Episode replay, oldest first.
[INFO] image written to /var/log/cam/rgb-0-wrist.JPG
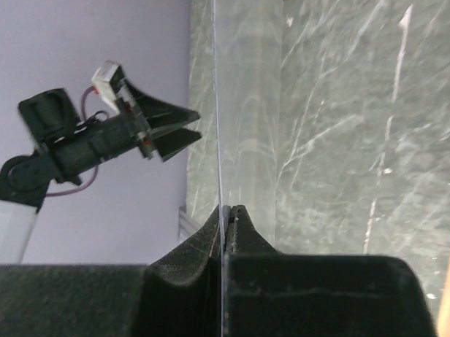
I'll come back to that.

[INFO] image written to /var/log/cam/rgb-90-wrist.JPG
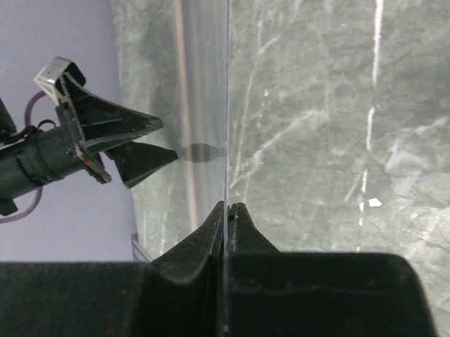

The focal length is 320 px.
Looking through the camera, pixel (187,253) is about 0.085 meters away.
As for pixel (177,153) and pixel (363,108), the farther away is pixel (177,153).
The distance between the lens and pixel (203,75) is 0.350 meters.
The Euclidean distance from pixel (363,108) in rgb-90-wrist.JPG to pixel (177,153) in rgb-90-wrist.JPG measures 0.288 meters.
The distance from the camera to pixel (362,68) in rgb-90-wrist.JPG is 0.196 meters.
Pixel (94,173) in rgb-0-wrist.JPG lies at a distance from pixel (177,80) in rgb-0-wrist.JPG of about 0.282 meters.
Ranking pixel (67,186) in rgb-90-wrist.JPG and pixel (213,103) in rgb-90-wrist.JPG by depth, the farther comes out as pixel (67,186) in rgb-90-wrist.JPG.
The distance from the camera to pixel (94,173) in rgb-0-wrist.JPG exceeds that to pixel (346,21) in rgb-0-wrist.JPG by 0.325 meters.
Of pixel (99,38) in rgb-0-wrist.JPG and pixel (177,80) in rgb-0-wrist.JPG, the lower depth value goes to pixel (99,38) in rgb-0-wrist.JPG.
